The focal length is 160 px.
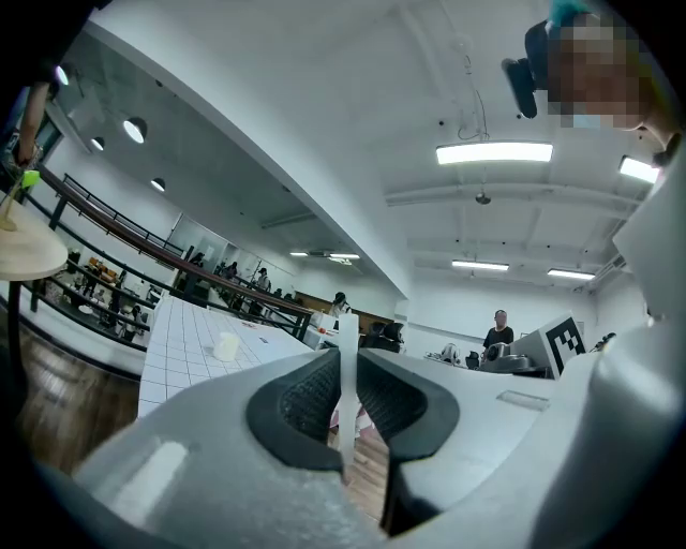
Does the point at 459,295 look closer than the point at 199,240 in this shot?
Yes

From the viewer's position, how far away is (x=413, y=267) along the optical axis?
12.544 ft

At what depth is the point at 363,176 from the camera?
1.941 meters

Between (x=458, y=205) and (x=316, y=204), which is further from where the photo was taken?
(x=458, y=205)

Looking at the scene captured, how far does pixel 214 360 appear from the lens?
1.419ft

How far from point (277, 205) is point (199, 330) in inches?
156.68

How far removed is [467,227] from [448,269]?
4.933ft

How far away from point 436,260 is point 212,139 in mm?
5447

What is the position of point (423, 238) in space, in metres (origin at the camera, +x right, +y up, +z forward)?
(1.712, 0.619, 3.088)

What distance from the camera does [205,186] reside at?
3.533m

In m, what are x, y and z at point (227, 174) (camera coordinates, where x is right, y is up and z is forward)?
(-2.689, 2.253, 3.073)

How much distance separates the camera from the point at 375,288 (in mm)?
4539

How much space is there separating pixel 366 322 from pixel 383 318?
0.484 meters

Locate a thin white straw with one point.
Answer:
(345, 376)

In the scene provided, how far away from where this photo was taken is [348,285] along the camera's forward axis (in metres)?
4.907

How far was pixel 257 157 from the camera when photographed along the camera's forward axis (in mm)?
1064

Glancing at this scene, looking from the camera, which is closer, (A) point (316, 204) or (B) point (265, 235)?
(A) point (316, 204)

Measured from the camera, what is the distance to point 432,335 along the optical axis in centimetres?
328.1
